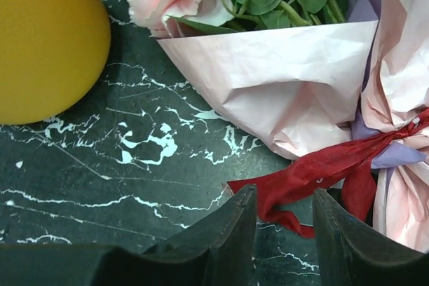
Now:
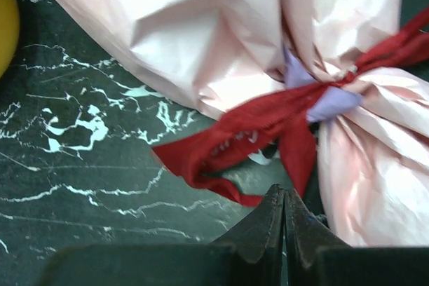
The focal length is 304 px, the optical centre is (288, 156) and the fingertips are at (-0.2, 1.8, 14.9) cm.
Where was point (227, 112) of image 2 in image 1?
[299, 157]
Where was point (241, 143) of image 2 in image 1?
[310, 185]
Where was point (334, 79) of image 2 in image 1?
[398, 129]
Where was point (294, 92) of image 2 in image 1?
[361, 144]
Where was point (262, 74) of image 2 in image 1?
[331, 123]
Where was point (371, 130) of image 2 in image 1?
out of view
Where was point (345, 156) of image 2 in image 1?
[400, 199]
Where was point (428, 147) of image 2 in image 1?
out of view
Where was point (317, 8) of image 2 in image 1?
[393, 62]
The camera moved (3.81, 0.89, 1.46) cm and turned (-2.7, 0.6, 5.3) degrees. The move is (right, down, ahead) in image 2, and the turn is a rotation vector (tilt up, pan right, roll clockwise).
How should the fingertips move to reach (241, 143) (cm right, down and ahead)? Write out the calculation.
Same point in image 1: (310, 185)
Lens distortion: small
With the camera's turn undone = (310, 185) rotated by (2.7, -0.6, -5.3) degrees = (309, 169)
Disparity in x = 309 - 241 = 68 px
Pixels from centre = 309 - 288 = 21 px
Depth = (focal length × move right - pixels from centre × move ahead) / disparity = (304 × 3.81 - 21 × 1.46) / 68 = (1158.24 - 30.66) / 68 = 1127.58 / 68 = 16.6 cm
Right of the camera = (x - centre x) × depth / focal length = (241 - 288) × 16.6 / 304 = -2.6 cm
Down from the camera = (y - centre y) × depth / focal length = (143 - 156) × 16.6 / 304 = -0.7 cm
Offset = (right, down, depth) - fingertips = (-2.6, -0.7, 16.6) - (-0.2, 1.8, 14.9) = (-2.4, -2.5, 1.7) cm
If I closed now, would that point be between the fingertips? no
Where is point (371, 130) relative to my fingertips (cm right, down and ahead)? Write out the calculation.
Same point in image 1: out of view, so can't triangulate
Depth by eye ≈ 15.3 cm
Right of the camera = (x - centre x) × depth / focal length = (371 - 288) × 15.3 / 304 = 4.2 cm
Down from the camera = (y - centre y) × depth / focal length = (130 - 156) × 15.3 / 304 = -1.3 cm
Offset = (right, down, depth) - fingertips = (4.2, -1.3, 15.3) - (-0.2, 1.8, 14.9) = (4.4, -3.1, 0.4) cm
If I closed now, would that point be between the fingertips? no
